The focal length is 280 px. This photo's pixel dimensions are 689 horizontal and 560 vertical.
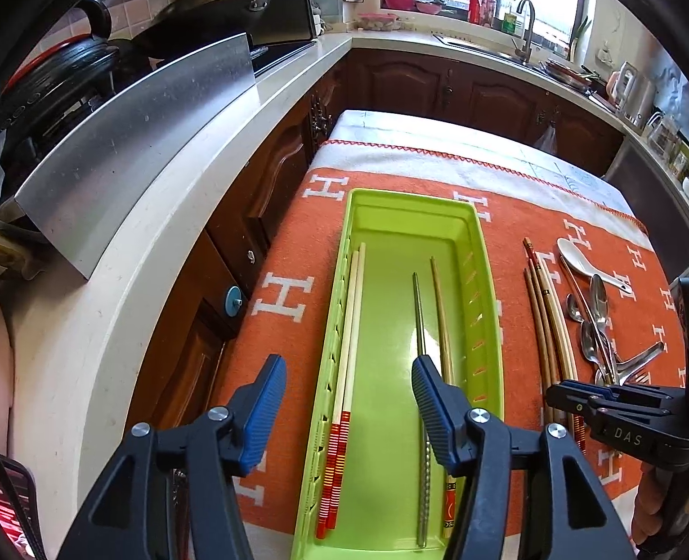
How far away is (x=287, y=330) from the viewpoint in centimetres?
21.9

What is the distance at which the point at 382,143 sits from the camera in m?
0.379

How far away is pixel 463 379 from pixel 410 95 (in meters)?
0.916

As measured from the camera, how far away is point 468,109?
2.474ft

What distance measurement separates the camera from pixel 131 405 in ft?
0.481

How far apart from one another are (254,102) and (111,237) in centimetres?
22.3

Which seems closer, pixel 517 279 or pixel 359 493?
pixel 359 493

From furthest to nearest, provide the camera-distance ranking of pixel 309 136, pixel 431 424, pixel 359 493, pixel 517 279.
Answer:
1. pixel 309 136
2. pixel 517 279
3. pixel 359 493
4. pixel 431 424

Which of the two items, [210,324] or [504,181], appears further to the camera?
[504,181]

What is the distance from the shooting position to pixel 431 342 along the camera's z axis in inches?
8.31

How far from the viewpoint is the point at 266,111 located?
0.874ft

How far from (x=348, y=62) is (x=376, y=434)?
3.209 feet

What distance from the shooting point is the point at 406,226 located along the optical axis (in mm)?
265

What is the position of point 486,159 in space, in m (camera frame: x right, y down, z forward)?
(0.223, -0.192, 0.367)

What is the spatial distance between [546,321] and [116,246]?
1.224ft

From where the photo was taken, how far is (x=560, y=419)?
0.163m

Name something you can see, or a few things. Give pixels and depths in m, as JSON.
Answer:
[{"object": "metal chopstick", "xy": [419, 314], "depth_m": 0.224}, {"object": "green tray", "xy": [404, 197], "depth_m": 0.241}, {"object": "pale kitchen counter", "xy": [166, 211], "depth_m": 0.166}]

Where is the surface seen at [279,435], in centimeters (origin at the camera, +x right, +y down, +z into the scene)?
(-4.7, 11.2, 17.4)
